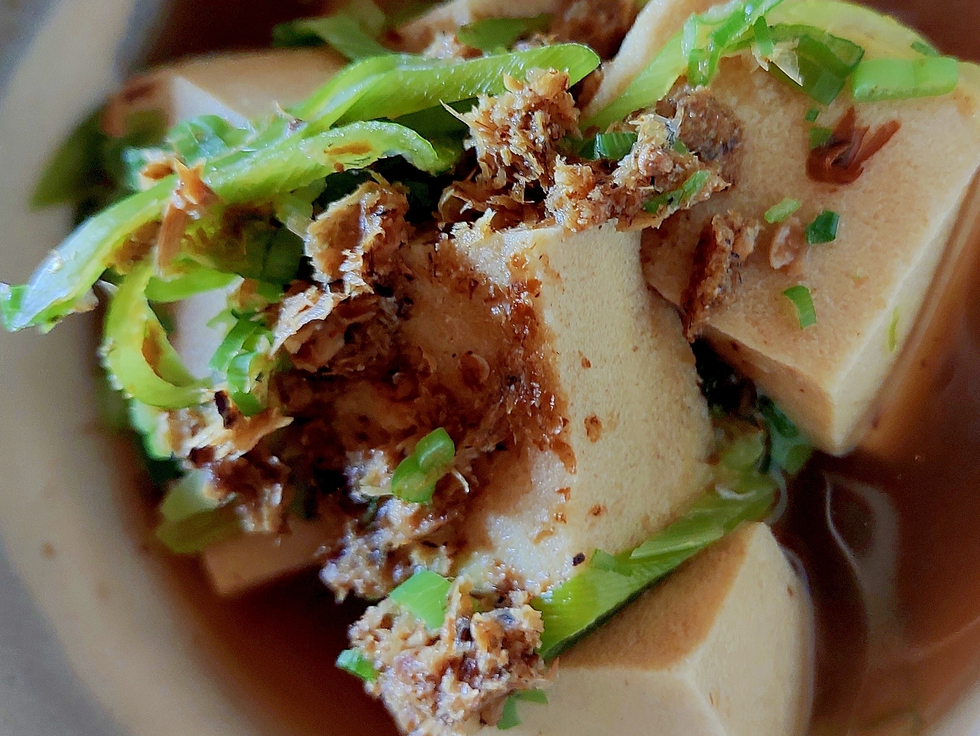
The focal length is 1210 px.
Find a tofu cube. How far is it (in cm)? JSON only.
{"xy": [838, 269], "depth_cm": 10.7}
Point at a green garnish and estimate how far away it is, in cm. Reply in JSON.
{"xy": [650, 558], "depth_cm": 10.6}
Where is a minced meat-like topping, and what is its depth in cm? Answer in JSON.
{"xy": [451, 659], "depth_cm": 9.8}
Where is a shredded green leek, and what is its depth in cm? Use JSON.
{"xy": [135, 348], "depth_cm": 10.7}
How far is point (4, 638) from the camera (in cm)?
11.8
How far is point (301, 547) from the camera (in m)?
0.126
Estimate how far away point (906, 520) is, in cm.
12.4
